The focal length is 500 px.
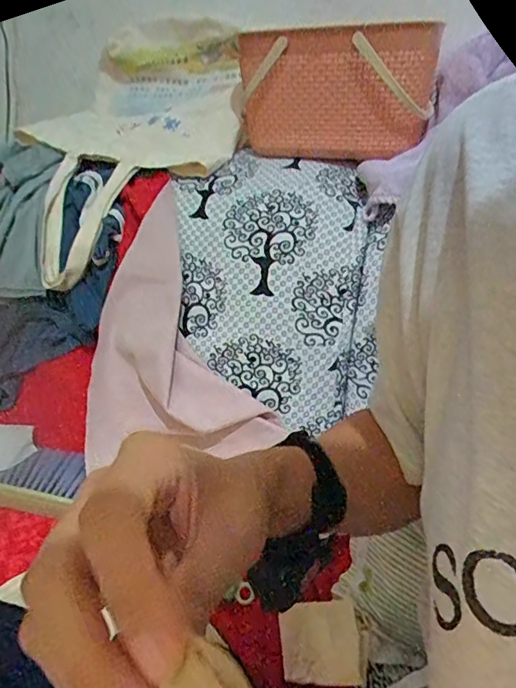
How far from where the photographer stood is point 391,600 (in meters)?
0.520

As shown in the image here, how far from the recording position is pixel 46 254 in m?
0.728

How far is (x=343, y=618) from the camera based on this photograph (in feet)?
1.655

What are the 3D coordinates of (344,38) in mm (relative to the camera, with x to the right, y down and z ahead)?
(105, -368, 605)

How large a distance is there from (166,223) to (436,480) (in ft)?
1.796

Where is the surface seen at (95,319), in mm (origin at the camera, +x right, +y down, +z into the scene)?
(-229, -35, 705)

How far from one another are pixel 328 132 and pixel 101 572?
0.653 meters

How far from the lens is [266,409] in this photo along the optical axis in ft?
2.087

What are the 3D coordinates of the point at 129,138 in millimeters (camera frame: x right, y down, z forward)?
(-197, -314, 768)

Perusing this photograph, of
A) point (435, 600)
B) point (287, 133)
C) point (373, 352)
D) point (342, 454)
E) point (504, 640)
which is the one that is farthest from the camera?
point (287, 133)

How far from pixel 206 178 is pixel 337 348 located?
12.32 inches

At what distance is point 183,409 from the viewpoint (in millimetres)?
620

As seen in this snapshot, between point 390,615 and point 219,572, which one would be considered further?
point 390,615

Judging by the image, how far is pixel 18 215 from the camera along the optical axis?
0.707 metres

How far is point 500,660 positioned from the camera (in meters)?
0.198

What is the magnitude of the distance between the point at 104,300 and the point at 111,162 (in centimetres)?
21.0

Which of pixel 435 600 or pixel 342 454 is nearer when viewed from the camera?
pixel 435 600

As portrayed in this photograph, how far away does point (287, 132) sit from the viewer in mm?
699

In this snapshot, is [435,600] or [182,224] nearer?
[435,600]

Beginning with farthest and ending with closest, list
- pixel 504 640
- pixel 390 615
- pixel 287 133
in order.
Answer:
pixel 287 133
pixel 390 615
pixel 504 640

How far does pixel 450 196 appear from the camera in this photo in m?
0.255

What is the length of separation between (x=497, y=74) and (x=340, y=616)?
0.719 metres

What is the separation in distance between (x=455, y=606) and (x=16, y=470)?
603 mm
